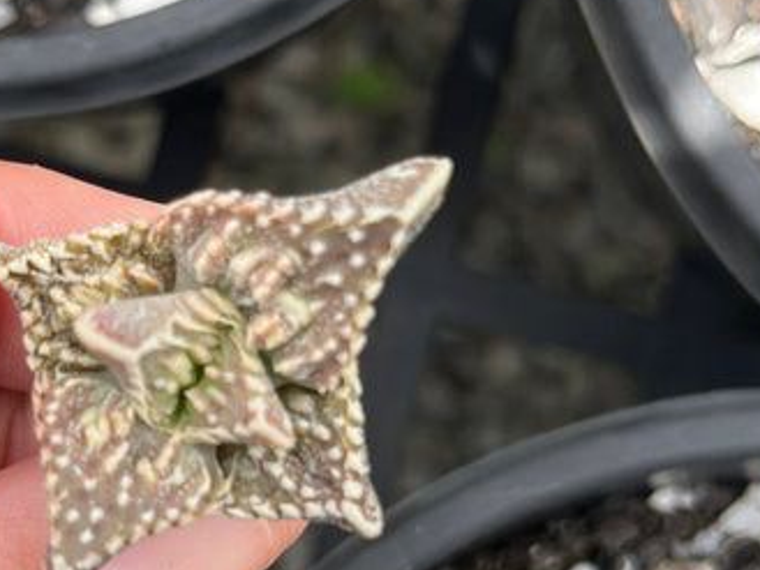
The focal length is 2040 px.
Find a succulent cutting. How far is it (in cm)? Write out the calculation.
Location: (209, 361)
Edges: (47, 481), (449, 176)
Apparent size = sqrt((449 - 47)^2 + (481 - 176)^2) = 505 px
Physical size ≈ 3.6 cm
Depth = focal length * physical size / apparent size = 2040 * 3.6 / 505 = 14.5 cm
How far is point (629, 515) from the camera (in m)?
0.212
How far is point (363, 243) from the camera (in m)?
0.141
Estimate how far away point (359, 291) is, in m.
0.143
